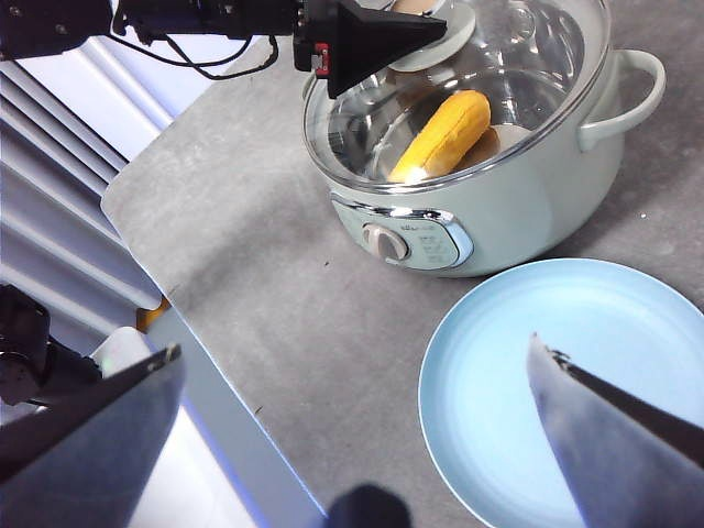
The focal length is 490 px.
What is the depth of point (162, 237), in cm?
66.5
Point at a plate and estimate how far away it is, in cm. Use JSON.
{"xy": [501, 374], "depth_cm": 37.4}
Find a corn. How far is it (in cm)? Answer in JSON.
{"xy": [447, 136], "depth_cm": 42.2}
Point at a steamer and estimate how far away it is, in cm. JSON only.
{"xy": [538, 208], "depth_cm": 35.1}
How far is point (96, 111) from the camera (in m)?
1.291
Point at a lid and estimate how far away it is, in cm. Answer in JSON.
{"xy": [527, 65], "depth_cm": 45.0}
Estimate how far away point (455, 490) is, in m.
0.329
